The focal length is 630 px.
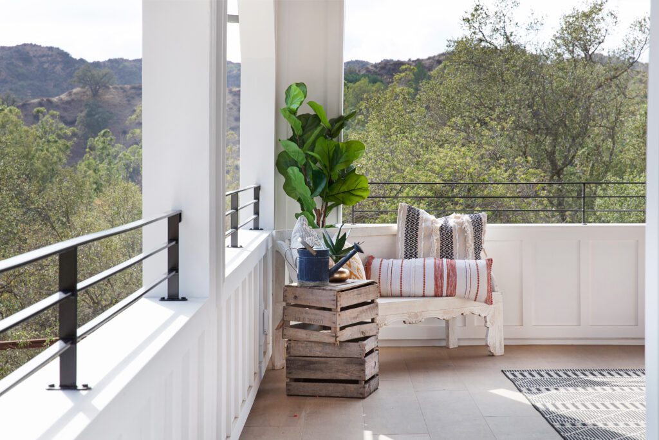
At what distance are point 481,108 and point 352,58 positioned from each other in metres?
1.62

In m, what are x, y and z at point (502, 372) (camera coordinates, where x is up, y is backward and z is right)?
(-0.90, -3.75, 1.03)

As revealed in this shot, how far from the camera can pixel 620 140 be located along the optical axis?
727 centimetres

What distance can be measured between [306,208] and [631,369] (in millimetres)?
2194

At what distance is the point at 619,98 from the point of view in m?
7.12

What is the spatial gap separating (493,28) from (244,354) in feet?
18.2

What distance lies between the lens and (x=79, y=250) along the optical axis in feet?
28.5

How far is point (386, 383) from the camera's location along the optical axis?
3.58 metres

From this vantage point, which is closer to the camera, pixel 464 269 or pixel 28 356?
pixel 464 269

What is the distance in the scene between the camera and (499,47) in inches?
286

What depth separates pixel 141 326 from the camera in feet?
5.35

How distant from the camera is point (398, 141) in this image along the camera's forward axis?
722 cm

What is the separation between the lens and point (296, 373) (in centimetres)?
329

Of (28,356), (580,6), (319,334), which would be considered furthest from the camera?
(28,356)

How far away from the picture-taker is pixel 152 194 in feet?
6.50

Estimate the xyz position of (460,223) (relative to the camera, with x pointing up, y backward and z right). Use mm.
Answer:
(-26, -4273, 885)

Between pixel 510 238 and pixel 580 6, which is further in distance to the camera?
pixel 580 6

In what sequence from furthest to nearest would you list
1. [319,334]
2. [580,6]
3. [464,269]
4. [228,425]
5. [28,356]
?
[28,356]
[580,6]
[464,269]
[319,334]
[228,425]

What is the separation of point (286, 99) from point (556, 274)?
88.0 inches

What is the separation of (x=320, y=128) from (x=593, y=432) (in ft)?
7.47

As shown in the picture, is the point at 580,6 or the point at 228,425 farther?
the point at 580,6

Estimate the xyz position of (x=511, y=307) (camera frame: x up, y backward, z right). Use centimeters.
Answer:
(-61, -443, 128)

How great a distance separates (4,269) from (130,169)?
820 cm
